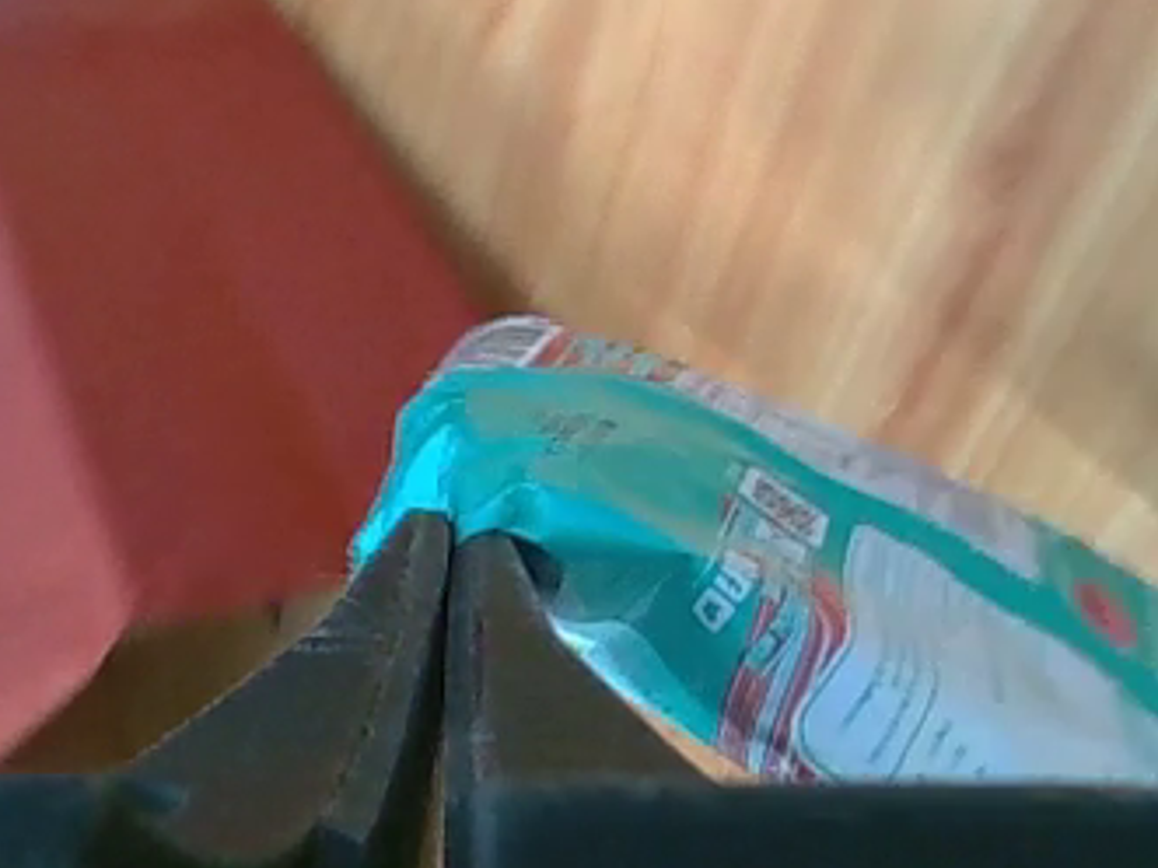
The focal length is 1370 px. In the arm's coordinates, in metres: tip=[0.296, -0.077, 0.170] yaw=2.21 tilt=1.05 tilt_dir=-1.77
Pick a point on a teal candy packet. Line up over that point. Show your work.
Teal candy packet: at (788, 589)
Where the gripper would land: (1143, 383)
Gap right in the image ≈ 0.024 m (measured in the arm's xy plane; from this camera angle, the point appears left of the landing spot)
Gap up in the image ≈ -0.004 m
Image right, in the arm's axes = (cos(yaw), sin(yaw)) = (cos(2.21), sin(2.21)) = (-0.597, 0.803)
Image up, in the arm's axes = (-sin(yaw), cos(yaw)) = (-0.803, -0.597)
Move = gap right × image right + gap up × image up = 0.024 × (-0.597, 0.803) + (-0.004) × (-0.803, -0.597) = (-0.011, 0.022) m
Goal = tip + move = (0.296, -0.077) + (-0.011, 0.022) = (0.285, -0.055) m
Length of the move = √((-0.011)² + 0.022²) = 0.025 m
Lined up before moving (within 0.02 m)? 0.025 ≥ 0.02, so no
